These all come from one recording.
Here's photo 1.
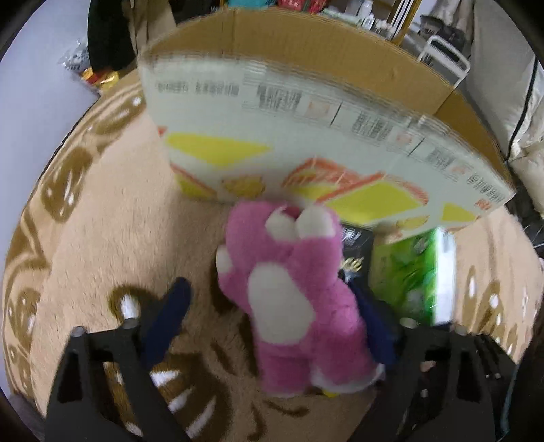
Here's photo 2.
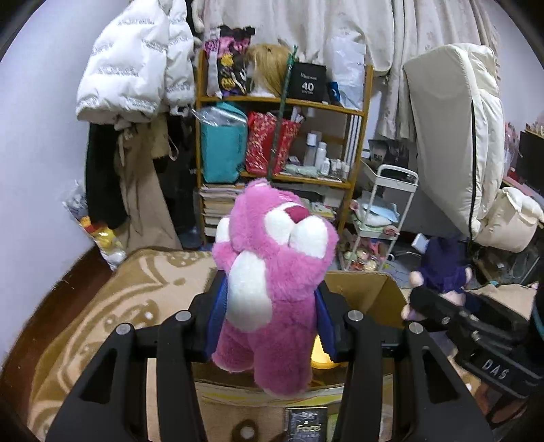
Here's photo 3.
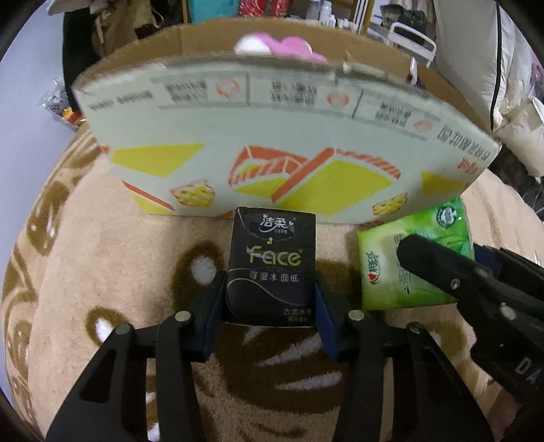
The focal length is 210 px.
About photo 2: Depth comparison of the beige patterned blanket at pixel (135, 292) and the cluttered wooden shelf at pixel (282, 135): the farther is the cluttered wooden shelf.
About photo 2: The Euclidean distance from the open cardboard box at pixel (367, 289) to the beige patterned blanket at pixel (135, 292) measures 0.402 m.
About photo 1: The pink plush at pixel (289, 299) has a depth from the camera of 0.088 m.
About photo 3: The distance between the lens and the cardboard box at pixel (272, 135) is 0.082 m.
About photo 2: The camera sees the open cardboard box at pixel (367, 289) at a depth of 0.267 m.
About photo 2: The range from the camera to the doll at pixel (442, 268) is 0.117 m.
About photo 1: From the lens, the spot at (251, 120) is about 0.079 m away.
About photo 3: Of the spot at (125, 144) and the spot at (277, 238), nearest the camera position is the spot at (125, 144).
